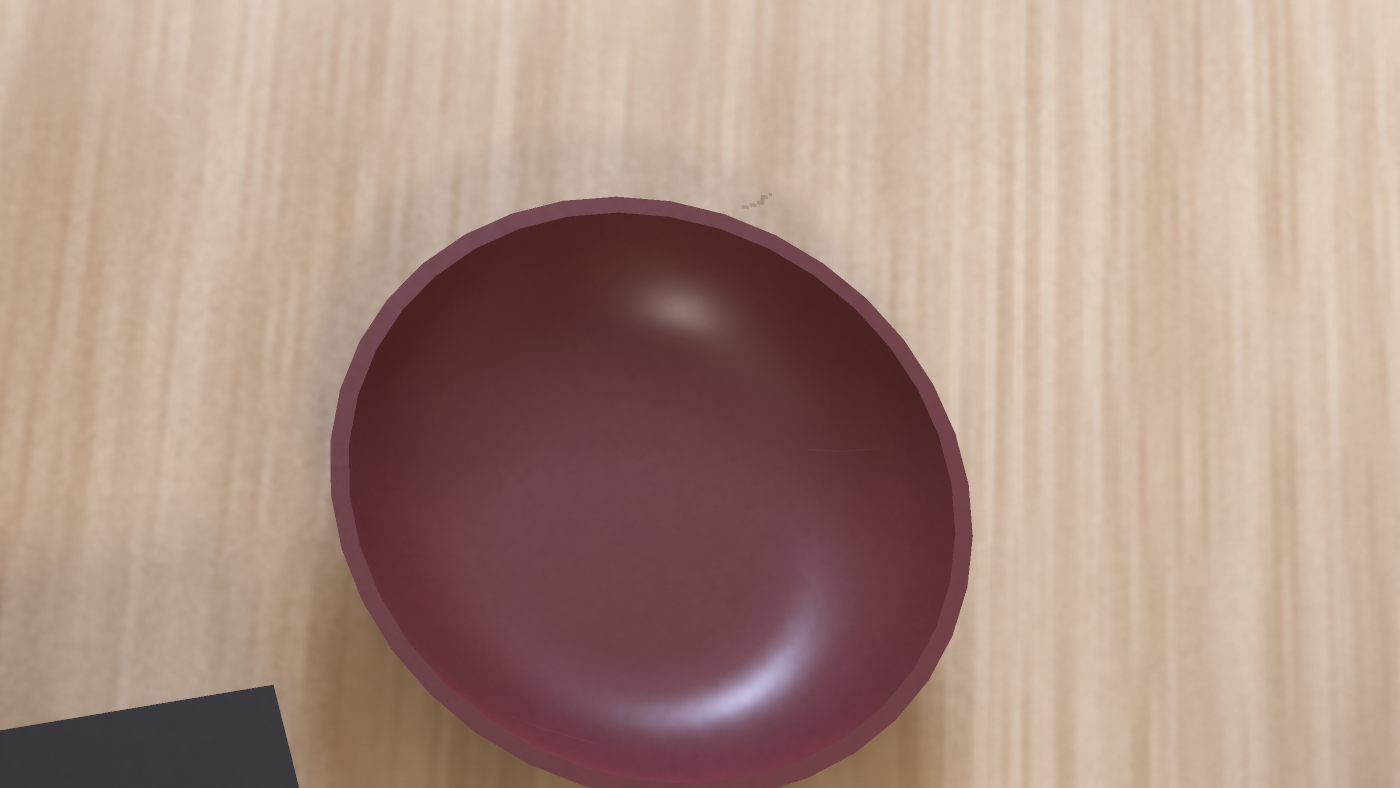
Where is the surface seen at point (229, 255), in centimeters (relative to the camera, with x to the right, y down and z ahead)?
(-7.9, -2.3, 71.1)

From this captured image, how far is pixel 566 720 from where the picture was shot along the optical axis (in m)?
0.681

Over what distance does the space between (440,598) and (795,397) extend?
0.073m

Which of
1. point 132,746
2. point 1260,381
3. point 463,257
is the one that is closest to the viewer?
point 132,746

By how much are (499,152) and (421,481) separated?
0.226 feet

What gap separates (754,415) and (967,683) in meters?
0.057

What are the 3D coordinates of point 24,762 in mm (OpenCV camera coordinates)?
(-98, 53, 617)

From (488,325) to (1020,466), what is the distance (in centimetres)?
9.7

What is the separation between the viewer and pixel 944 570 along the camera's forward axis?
0.696 m

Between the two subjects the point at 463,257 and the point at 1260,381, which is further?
the point at 1260,381

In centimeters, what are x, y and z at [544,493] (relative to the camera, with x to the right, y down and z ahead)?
(-2.6, 1.6, 70.2)

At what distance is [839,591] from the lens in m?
0.705

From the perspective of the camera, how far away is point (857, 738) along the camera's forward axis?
67.7 centimetres

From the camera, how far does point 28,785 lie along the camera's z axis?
2.018 feet

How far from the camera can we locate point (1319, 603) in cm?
73.5

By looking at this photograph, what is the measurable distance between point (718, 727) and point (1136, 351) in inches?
4.47

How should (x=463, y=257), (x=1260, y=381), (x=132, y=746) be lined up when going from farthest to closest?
(x=1260, y=381), (x=463, y=257), (x=132, y=746)

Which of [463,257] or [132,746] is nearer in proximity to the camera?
[132,746]

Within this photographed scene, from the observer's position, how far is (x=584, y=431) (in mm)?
709

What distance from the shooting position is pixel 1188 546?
0.734 metres

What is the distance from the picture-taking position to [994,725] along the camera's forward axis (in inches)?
27.92

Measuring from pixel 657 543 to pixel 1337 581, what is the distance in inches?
4.84
